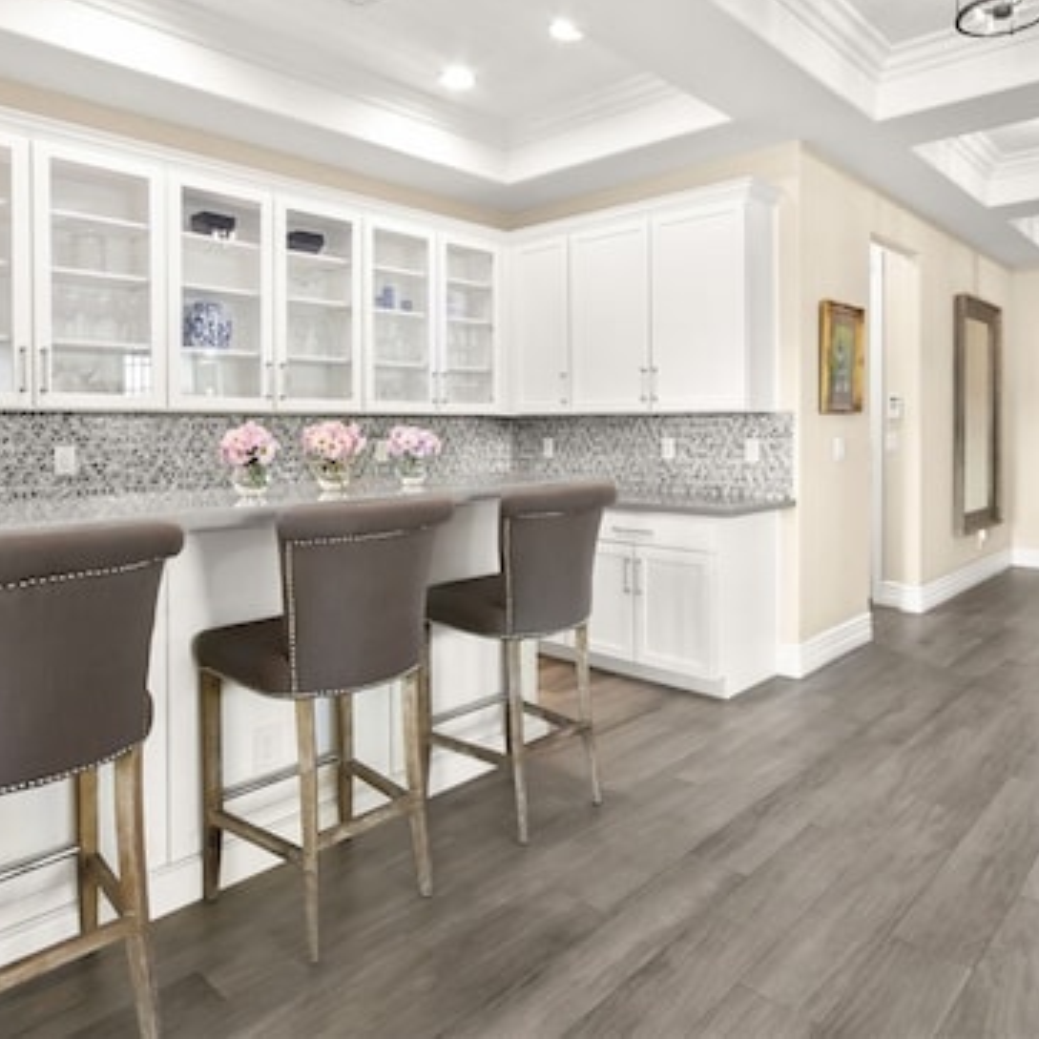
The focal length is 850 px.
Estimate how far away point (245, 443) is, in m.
2.902
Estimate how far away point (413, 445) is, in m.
3.324
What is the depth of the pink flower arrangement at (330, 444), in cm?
300.0
